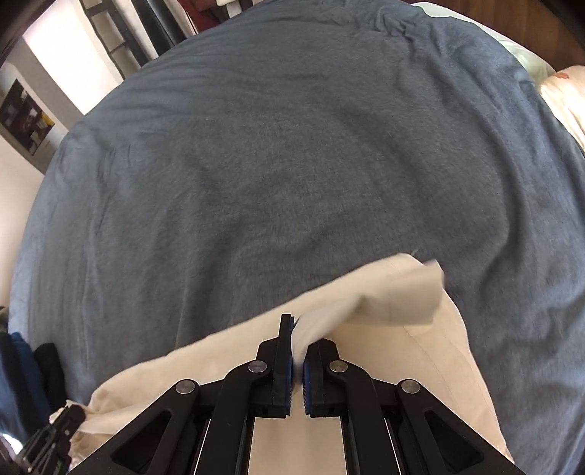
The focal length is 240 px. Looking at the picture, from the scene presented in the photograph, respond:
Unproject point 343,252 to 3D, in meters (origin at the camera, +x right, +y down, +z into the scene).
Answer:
(0.036, 0.010, 0.162)

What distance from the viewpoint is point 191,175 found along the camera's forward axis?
0.229 m

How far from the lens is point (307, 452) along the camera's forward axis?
102mm

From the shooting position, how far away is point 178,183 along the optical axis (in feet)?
0.751

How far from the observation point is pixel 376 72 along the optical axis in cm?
24.7

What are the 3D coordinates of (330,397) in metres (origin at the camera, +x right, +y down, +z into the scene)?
(0.012, 0.052, 0.064)

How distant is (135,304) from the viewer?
0.178 m

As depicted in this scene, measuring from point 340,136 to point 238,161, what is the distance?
10.2cm

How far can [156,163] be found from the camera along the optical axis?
0.853 feet

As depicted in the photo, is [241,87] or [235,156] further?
[241,87]

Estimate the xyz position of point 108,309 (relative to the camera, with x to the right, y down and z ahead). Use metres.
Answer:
(-0.195, 0.071, 0.184)

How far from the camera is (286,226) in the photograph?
0.588 ft

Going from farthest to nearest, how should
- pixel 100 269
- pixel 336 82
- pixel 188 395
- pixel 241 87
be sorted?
pixel 241 87 → pixel 336 82 → pixel 100 269 → pixel 188 395

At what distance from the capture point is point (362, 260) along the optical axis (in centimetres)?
15.6

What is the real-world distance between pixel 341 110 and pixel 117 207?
11.75 inches

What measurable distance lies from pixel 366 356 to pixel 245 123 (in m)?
0.259

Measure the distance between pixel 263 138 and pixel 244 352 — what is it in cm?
19.9

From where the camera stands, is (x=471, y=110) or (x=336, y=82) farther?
(x=336, y=82)

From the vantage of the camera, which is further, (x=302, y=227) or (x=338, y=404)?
(x=302, y=227)

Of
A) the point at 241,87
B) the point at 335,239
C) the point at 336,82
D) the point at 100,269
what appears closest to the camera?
the point at 335,239

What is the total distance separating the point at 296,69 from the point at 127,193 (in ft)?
0.976

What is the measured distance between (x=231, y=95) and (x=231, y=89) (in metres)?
0.025

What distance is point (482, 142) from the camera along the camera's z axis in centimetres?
16.3
